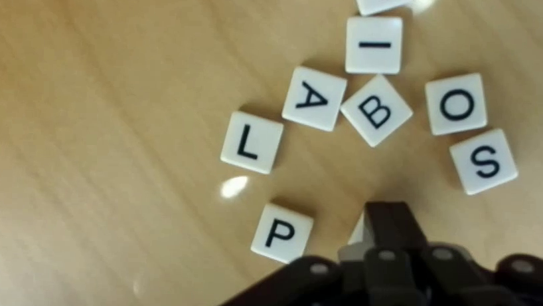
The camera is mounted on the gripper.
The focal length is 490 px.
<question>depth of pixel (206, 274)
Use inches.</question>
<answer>7.2</answer>
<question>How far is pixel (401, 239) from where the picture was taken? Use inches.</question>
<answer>5.4</answer>
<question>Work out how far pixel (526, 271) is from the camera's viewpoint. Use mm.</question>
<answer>113</answer>
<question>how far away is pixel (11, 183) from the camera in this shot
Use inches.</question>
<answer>7.4</answer>
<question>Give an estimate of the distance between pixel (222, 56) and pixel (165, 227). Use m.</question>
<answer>0.066</answer>
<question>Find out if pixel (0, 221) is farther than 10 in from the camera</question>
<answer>no</answer>
